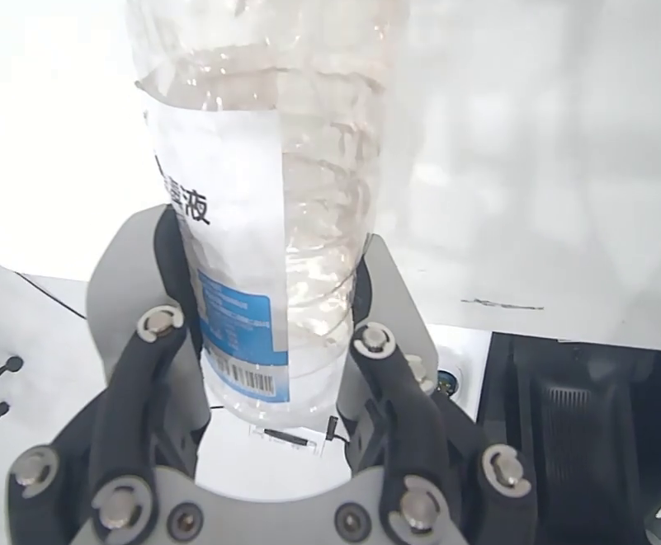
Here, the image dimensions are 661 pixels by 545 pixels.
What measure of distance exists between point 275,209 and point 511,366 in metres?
0.693

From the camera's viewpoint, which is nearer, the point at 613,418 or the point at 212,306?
the point at 212,306

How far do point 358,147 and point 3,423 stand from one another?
2431 millimetres

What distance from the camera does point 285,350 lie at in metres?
0.113

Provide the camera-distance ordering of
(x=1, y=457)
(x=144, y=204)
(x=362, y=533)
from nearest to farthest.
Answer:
1. (x=362, y=533)
2. (x=144, y=204)
3. (x=1, y=457)

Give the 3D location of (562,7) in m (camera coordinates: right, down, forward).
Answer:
(0.079, -0.090, 0.133)

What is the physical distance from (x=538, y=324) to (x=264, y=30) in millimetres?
196

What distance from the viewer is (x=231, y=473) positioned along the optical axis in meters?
1.583

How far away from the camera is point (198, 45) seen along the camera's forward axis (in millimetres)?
67

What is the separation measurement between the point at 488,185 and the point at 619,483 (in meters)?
0.684

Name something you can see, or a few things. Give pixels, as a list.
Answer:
- clear plastic bottle (264, 77)

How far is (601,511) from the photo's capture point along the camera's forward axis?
2.074 ft

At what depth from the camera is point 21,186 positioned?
0.687 ft

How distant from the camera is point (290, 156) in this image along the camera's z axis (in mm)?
80

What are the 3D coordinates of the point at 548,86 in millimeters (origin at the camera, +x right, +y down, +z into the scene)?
(80, -68, 148)

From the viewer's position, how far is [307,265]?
10.1cm

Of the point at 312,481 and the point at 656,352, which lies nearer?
the point at 656,352

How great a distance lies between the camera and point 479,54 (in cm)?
14.5
